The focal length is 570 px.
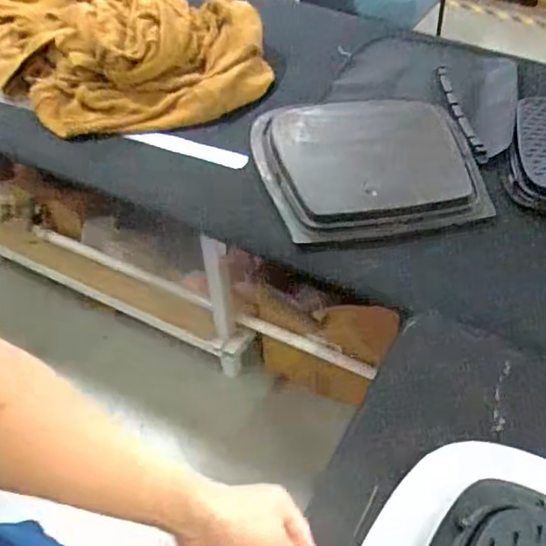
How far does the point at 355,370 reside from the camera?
1.424m

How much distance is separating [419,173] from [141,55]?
2.087 ft

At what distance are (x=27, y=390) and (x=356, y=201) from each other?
2.225 feet

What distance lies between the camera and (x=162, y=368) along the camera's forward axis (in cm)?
173.6

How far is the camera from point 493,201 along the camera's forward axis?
99.4cm

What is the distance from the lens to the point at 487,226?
3.173 feet

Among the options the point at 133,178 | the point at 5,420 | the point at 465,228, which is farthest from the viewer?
the point at 133,178

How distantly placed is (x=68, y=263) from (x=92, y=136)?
0.593m

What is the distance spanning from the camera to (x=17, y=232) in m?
1.784

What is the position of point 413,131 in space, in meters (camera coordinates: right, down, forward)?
(0.284, -0.287, 1.111)

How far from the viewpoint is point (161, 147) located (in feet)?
4.027

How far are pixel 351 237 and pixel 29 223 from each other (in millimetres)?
1156

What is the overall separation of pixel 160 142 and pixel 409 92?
576 mm

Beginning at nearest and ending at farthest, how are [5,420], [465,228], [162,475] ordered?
[5,420] < [162,475] < [465,228]

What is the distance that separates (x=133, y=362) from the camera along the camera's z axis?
1774mm

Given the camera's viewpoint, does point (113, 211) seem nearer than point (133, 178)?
No

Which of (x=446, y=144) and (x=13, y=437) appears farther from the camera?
(x=446, y=144)

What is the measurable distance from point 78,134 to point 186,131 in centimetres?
21.8

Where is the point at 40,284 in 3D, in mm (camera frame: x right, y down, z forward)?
(-671, 32, 1800)

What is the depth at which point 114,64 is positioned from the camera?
4.055 feet

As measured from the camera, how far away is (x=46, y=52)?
131.0cm

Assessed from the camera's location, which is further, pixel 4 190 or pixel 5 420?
pixel 4 190

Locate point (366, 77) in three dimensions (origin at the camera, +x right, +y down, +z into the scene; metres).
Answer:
(0.242, -0.501, 1.418)
